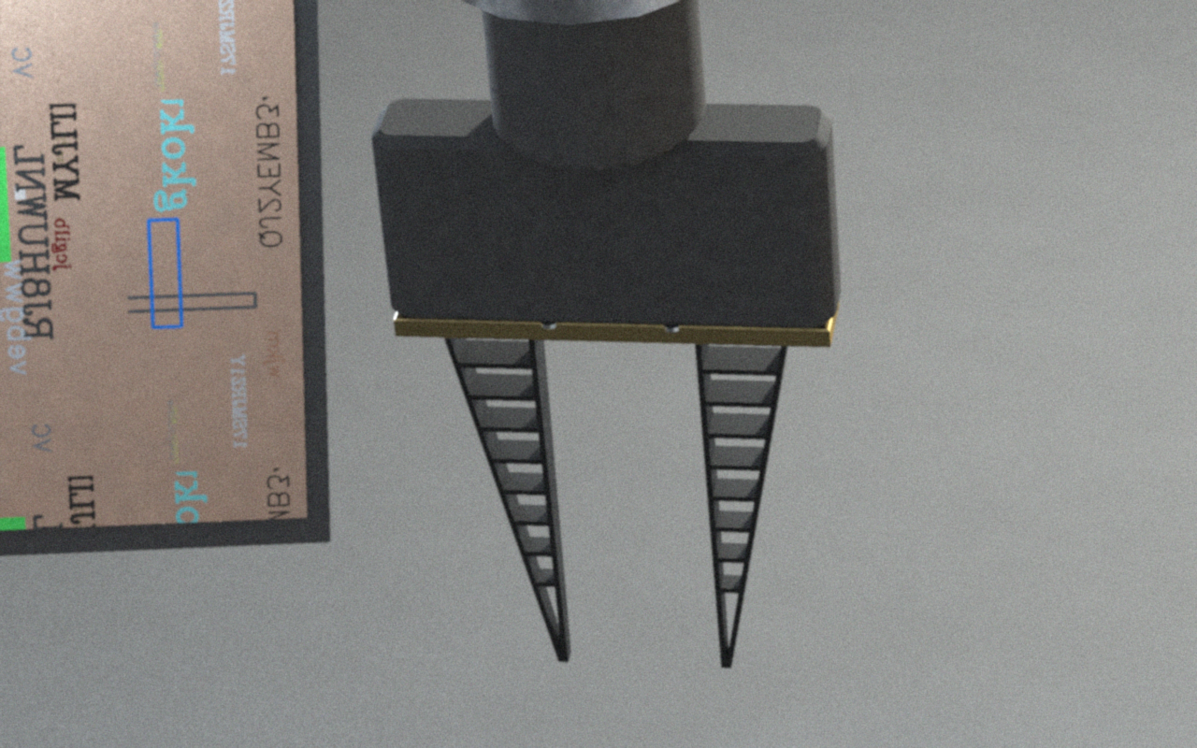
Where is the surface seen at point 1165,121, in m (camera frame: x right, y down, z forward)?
(0.310, -0.138, 2.594)

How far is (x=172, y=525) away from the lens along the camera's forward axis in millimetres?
1835

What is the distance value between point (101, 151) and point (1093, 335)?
2.344 ft

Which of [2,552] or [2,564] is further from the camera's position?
[2,564]

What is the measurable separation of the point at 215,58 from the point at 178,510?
18.7 cm

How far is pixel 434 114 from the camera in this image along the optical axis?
4.189 feet

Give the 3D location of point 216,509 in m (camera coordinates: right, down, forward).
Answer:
(-0.148, 0.052, 1.834)

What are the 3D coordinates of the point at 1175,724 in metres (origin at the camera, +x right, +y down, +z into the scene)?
(0.241, 0.146, 1.977)

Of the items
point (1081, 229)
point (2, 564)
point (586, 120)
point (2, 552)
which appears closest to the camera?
point (586, 120)

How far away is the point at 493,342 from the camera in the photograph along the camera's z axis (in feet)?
4.329

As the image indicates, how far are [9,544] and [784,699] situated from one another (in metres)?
0.354

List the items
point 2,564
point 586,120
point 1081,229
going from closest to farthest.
point 586,120 → point 2,564 → point 1081,229

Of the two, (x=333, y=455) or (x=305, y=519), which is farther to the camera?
(x=333, y=455)

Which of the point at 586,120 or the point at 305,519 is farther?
the point at 305,519

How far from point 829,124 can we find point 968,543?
0.885 metres

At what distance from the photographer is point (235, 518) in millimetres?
1836

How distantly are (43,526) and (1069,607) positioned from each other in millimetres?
487

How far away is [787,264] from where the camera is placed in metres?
1.270

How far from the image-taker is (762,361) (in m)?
1.302

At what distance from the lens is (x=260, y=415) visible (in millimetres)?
1819

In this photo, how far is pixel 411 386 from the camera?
2.279 meters

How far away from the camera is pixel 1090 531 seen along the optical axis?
7.020 feet
